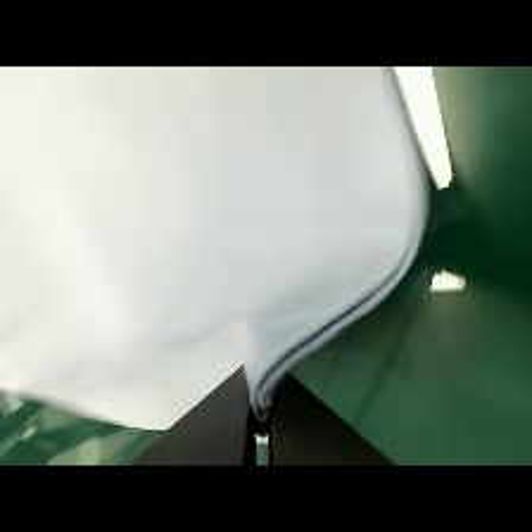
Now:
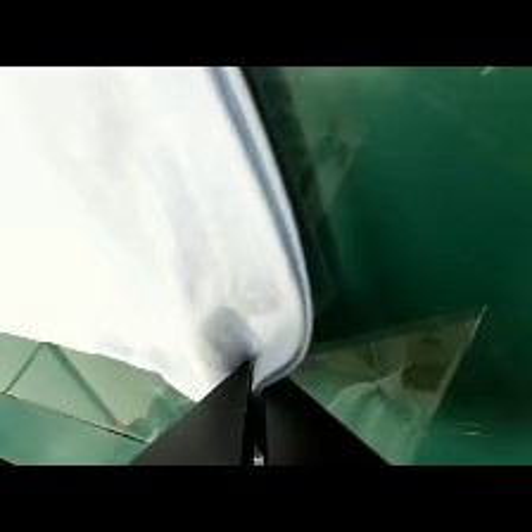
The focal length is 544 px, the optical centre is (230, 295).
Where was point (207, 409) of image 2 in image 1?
on the gripper
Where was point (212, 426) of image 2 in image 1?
on the gripper
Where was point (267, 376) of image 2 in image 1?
on the gripper
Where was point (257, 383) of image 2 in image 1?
on the gripper
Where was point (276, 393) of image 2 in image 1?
on the gripper
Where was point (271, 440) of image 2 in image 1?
on the gripper
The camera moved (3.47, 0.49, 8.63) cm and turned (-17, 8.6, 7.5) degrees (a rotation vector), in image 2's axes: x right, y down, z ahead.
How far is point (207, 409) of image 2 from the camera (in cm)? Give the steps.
In image 1: it moves with the camera, so can't triangulate
Depth ≈ 12.9 cm
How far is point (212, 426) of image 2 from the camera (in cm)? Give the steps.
In image 1: it moves with the camera, so can't triangulate
Depth ≈ 12.0 cm
